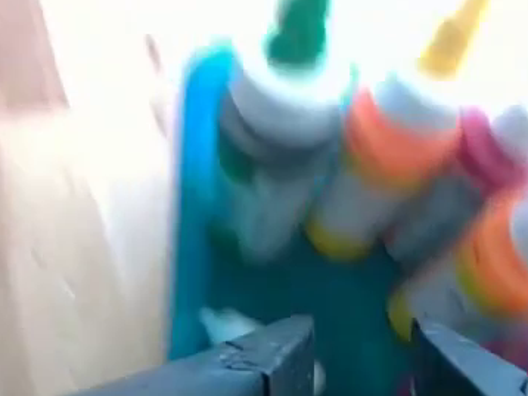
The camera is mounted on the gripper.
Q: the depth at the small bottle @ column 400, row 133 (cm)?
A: 13.1 centimetres
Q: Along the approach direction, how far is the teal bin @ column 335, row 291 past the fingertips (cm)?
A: 8.6 centimetres
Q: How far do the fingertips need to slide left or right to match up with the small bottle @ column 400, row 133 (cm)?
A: right 1.0 centimetres
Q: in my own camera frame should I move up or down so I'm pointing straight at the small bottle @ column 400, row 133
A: up
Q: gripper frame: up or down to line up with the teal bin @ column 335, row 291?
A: down
